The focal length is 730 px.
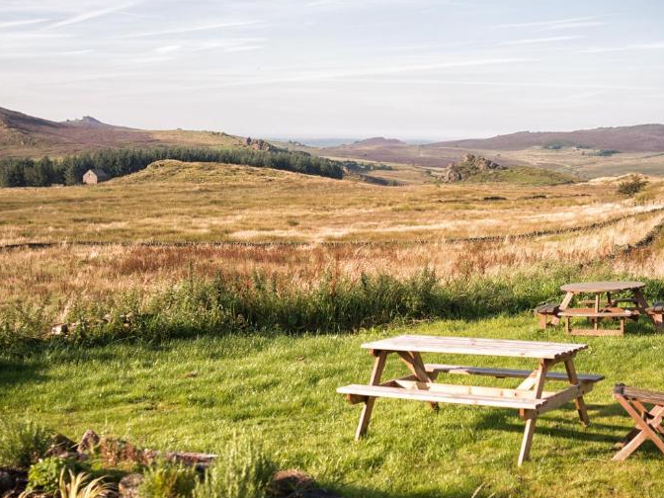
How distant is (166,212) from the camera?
258 ft

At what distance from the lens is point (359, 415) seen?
875 centimetres

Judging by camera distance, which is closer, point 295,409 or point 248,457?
point 248,457

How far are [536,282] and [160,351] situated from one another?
897 centimetres

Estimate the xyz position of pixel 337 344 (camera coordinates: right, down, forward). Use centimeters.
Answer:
(10, 165, 1265)

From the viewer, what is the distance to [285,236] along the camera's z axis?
5030 cm

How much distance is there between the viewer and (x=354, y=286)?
1504cm

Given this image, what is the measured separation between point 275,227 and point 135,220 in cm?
1440

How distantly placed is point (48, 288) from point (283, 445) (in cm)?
1458

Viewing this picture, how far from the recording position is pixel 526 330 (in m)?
13.6

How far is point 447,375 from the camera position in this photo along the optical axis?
11.0 m

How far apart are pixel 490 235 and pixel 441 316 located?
29.4 m

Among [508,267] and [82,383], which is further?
[508,267]

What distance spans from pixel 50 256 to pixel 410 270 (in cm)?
1971

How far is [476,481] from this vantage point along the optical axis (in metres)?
6.42

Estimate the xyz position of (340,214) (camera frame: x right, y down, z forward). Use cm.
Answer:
(90, -352, 7602)

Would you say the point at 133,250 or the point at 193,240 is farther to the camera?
the point at 193,240

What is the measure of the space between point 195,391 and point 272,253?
17794mm

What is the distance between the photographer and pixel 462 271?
1814cm

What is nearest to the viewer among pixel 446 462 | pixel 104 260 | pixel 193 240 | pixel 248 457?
pixel 248 457

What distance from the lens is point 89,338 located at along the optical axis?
42.2 feet

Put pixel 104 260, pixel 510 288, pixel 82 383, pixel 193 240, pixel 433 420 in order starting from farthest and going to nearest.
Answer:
pixel 193 240 → pixel 104 260 → pixel 510 288 → pixel 82 383 → pixel 433 420

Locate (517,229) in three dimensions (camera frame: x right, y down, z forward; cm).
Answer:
(1262, -131, 4934)
